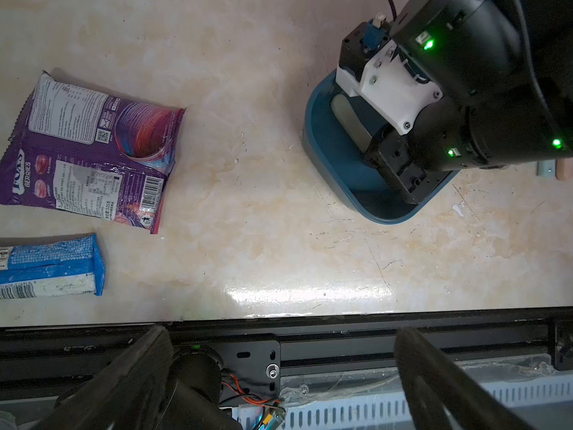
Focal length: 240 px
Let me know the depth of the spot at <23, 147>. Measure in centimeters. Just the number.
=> 22.7
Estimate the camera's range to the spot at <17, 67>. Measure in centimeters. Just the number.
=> 24.7
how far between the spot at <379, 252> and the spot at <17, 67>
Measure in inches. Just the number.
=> 18.3
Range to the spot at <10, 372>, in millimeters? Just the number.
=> 250
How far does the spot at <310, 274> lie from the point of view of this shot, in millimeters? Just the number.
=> 307
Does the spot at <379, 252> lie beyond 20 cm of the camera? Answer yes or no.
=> yes
